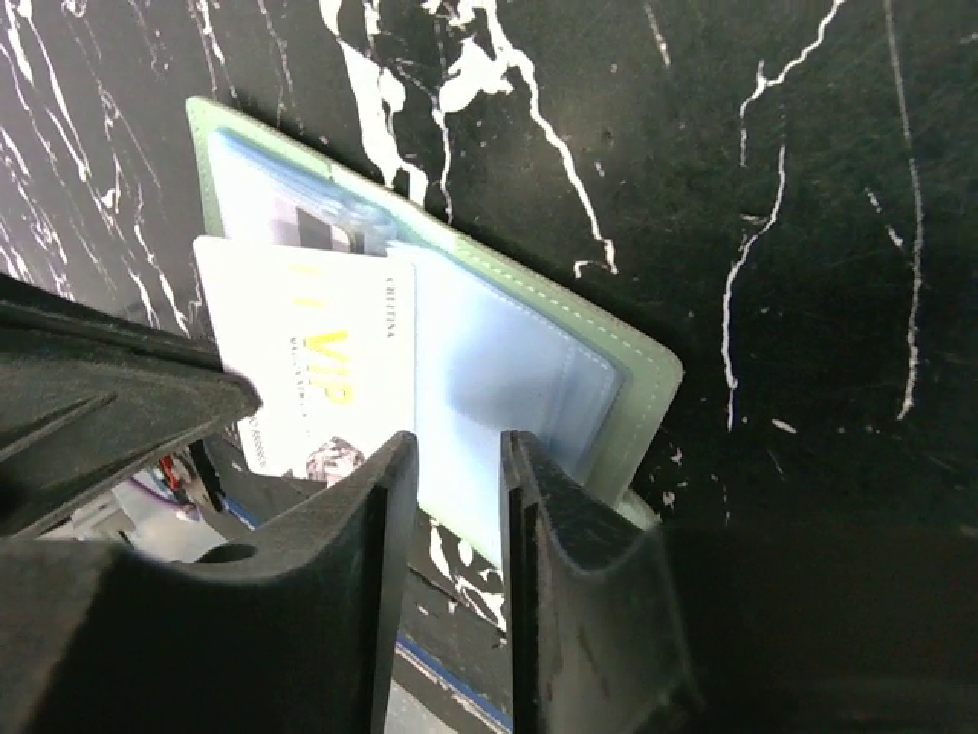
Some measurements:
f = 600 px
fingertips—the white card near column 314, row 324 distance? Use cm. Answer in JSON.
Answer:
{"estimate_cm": 4.9}
